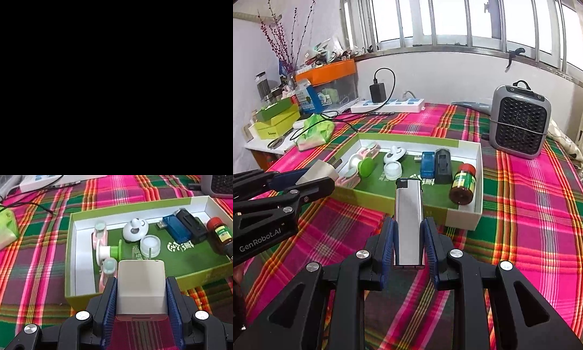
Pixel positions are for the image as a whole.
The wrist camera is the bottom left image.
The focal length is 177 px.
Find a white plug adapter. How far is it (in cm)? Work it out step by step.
Pixel: (141, 287)
Edge pixels: (117, 290), (166, 289)
Apparent size = sqrt((166 - 117)**2 + (290 - 289)**2) = 49 px
Physical size ~ 3.1 cm
Distance from the camera = focal length * physical size / apparent size = 177 * 3.1 / 49 = 11.2 cm
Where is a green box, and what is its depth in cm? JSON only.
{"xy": [200, 274], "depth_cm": 18.0}
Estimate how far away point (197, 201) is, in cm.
29.6
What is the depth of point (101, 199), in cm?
34.5
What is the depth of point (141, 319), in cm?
11.3
